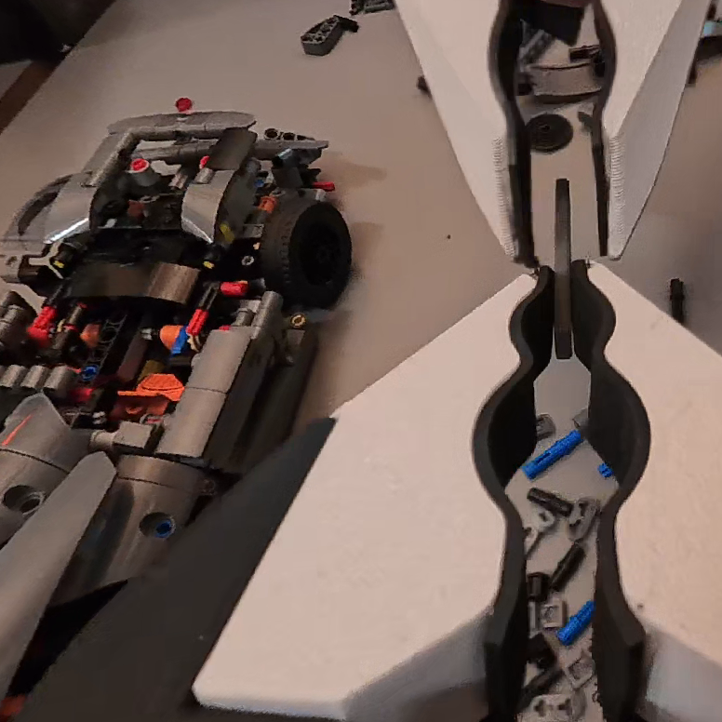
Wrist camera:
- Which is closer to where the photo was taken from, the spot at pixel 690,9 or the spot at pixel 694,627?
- The spot at pixel 694,627 is in front.
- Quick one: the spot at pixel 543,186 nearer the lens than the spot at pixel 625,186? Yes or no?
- no
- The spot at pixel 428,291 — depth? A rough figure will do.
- Maybe 32 cm.
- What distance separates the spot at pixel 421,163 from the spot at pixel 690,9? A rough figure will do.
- ~24 cm
